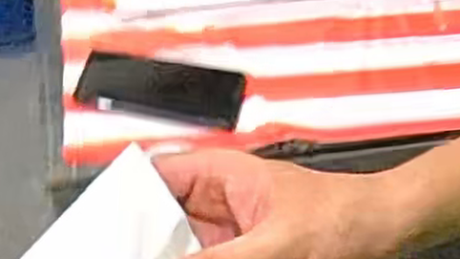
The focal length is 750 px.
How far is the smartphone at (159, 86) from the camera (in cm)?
76.9
